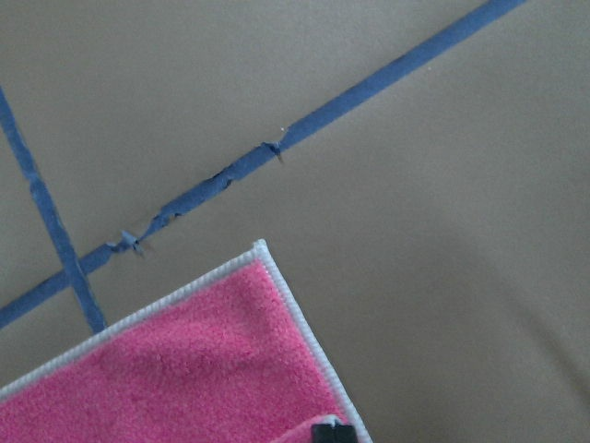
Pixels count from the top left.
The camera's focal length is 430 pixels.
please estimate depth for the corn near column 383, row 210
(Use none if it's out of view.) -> none
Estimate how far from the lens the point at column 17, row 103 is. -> 25.6 cm
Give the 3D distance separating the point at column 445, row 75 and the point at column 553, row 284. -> 11.1 cm
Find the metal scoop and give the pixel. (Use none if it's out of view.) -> none
